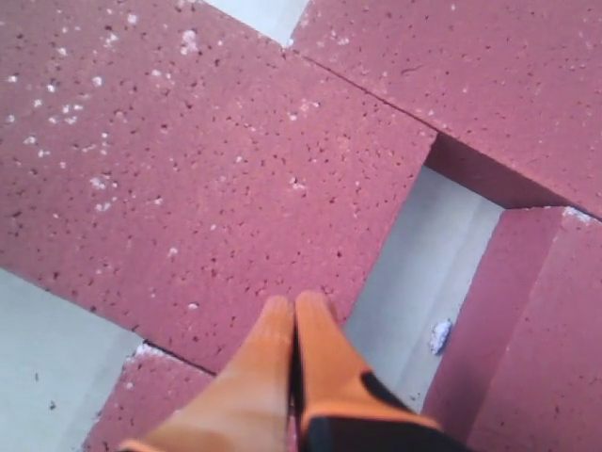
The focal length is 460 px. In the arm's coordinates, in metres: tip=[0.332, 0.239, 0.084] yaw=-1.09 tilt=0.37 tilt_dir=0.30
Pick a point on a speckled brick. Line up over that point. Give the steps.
Speckled brick: at (195, 173)
Spot straight below the gripper: (285, 294)
Gap right in the image: about -0.034 m
Gap up in the image: about 0.044 m
Image right, in the arm's axes = (cos(yaw), sin(yaw)) = (cos(-1.09), sin(-1.09)) = (0.462, -0.887)
Image up, in the arm's axes = (-sin(yaw), cos(yaw)) = (0.887, 0.462)
Move = gap right * image right + gap up * image up = -0.034 * (0.462, -0.887) + 0.044 * (0.887, 0.462) = (0.023, 0.050) m
Target = tip + move = (0.332, 0.239) + (0.023, 0.050) = (0.355, 0.289) m
Length of the move = sqrt(0.023^2 + 0.050^2) = 0.055 m
Lined up already (within 0.02 m)? 0.055 >= 0.02, so no
